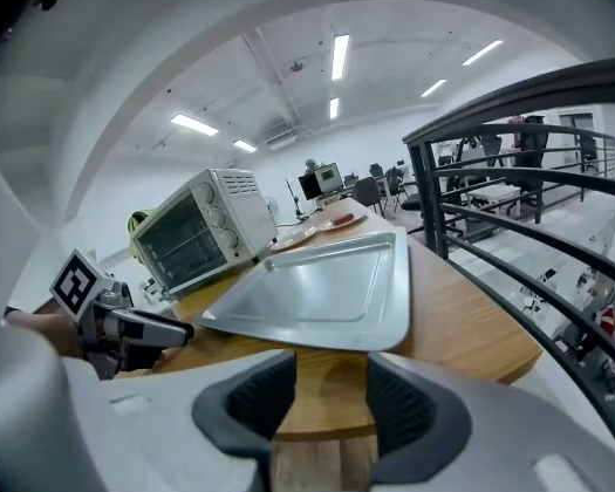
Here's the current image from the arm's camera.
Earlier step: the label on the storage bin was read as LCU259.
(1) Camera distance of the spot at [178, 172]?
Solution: Estimated at 3.6 m.
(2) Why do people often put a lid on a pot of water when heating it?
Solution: The lid keeps heat in, so the water boils sooner.
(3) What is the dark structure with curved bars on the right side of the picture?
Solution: It is a black metal railing.
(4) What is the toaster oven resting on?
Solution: A wooden table
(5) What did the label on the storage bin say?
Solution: LCU259
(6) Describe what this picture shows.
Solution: A gripper faces a wooden table holding a metal tray, a toaster oven and plates, with a black railing and office chairs in a bright room beyond.
